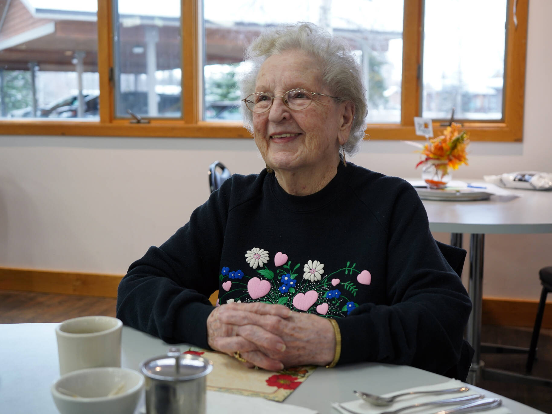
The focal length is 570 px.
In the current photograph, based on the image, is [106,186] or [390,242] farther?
[106,186]

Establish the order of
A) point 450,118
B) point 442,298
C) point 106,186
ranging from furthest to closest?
point 106,186 > point 450,118 > point 442,298

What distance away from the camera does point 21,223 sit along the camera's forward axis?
4.13 m

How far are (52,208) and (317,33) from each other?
10.5 ft

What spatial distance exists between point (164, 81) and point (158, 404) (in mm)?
3533

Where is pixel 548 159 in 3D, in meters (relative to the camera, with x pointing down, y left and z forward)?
(-0.27, -1.57, 3.24)

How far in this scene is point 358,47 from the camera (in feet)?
11.7

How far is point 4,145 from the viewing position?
411 cm

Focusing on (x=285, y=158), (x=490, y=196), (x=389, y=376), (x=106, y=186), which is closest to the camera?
(x=389, y=376)

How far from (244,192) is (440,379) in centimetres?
69

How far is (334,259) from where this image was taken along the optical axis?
119cm

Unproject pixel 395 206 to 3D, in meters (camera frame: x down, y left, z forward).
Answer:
(0.00, -0.26, 1.23)

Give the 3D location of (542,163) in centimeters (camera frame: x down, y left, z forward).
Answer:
(-25, -154, 325)

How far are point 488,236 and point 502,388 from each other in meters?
0.99

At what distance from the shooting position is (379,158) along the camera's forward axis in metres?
3.47

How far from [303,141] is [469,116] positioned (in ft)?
7.97

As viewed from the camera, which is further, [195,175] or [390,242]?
[195,175]

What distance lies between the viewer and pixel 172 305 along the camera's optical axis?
104cm

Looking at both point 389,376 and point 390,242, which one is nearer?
point 389,376

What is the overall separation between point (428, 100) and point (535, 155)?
0.71m

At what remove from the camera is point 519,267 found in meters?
3.33

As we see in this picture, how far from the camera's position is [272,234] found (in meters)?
1.27

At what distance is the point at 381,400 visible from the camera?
74cm
